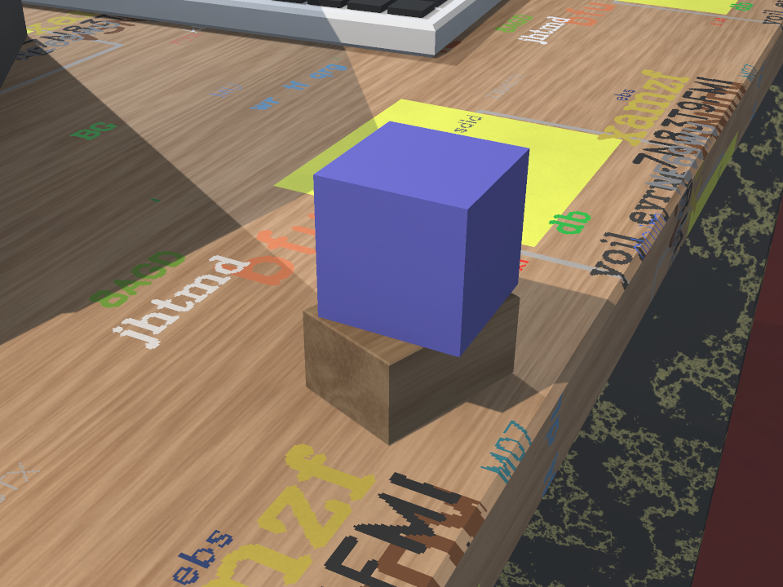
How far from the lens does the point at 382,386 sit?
0.19m

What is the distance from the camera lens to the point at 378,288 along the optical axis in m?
0.19

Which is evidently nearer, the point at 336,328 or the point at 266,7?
the point at 336,328

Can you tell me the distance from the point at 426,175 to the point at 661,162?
0.530ft

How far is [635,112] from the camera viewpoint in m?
0.37

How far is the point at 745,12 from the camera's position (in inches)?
19.10

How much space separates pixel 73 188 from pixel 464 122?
137mm

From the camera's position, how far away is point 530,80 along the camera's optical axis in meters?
0.40

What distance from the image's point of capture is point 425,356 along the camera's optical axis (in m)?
0.20

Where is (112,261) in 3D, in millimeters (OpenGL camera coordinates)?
(-75, 9, -265)

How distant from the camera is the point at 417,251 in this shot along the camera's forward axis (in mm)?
185

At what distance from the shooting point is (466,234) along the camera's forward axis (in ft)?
0.58

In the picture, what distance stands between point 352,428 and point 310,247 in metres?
0.08

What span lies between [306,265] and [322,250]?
6.9cm

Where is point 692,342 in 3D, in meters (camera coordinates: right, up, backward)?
(0.202, -0.033, -0.667)

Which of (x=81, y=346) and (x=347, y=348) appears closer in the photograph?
(x=347, y=348)

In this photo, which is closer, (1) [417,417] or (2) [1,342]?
(1) [417,417]
